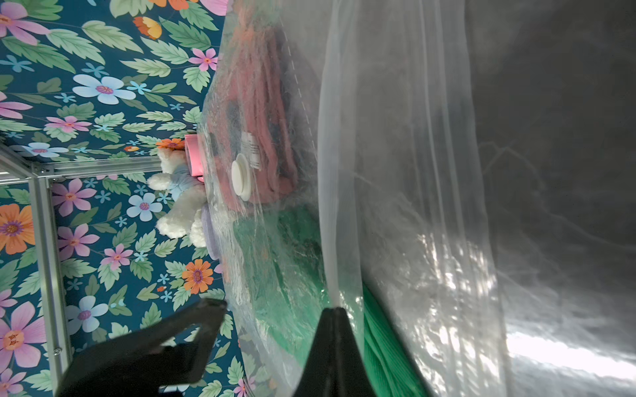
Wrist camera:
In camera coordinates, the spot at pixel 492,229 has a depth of 97 mm.
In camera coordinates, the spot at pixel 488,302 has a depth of 103 mm.
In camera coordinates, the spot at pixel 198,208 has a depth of 650 mm.
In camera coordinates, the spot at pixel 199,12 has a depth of 323 mm.
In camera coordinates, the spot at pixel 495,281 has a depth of 100 mm.
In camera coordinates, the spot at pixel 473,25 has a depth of 91 mm.
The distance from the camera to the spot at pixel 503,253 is 95 mm.
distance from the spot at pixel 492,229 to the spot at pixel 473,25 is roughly 80 mm
